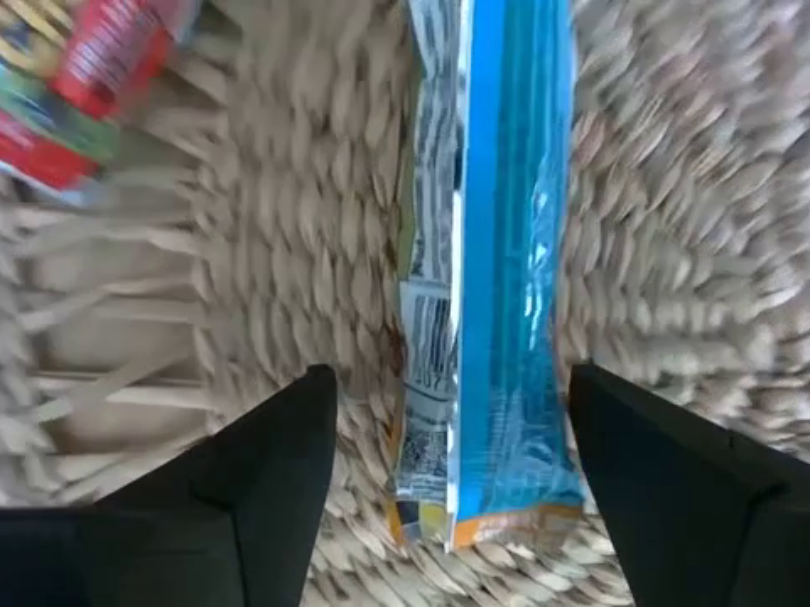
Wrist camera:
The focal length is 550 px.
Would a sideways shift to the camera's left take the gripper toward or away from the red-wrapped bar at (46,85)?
toward
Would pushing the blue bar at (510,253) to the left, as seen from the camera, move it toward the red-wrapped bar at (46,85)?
yes
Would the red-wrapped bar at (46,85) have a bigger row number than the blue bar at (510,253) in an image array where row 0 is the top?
no
